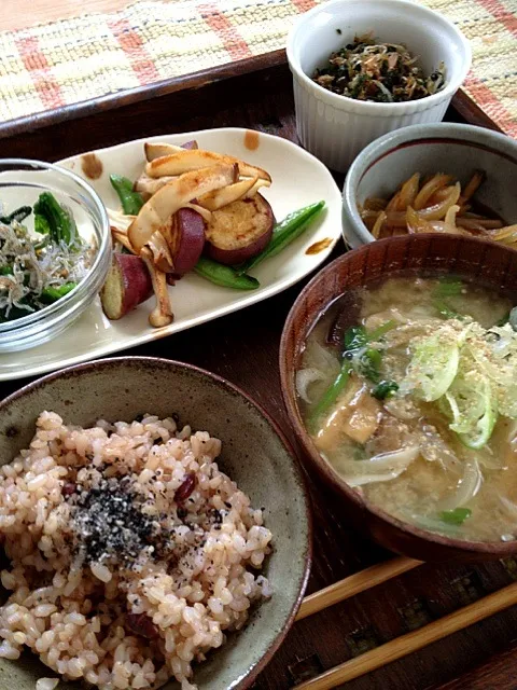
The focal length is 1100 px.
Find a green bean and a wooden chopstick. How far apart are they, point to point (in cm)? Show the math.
Green bean: pixel (284, 234), depth ~ 48.0 cm
Wooden chopstick: pixel (354, 585), depth ~ 38.1 cm
Difference across the image ~ 13.4 cm
Depth difference = 48.0 - 38.1 = 9.9 cm
Straight-line distance = sqrt(difference across the image**2 + depth difference**2) = sqrt(13.4**2 + 9.9**2) = 16.7 cm
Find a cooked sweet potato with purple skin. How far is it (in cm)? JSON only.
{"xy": [239, 230], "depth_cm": 47.2}
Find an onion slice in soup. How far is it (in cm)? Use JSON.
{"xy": [383, 467], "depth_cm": 38.5}
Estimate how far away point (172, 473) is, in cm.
38.3
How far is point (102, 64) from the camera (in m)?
0.59
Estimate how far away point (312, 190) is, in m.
0.50
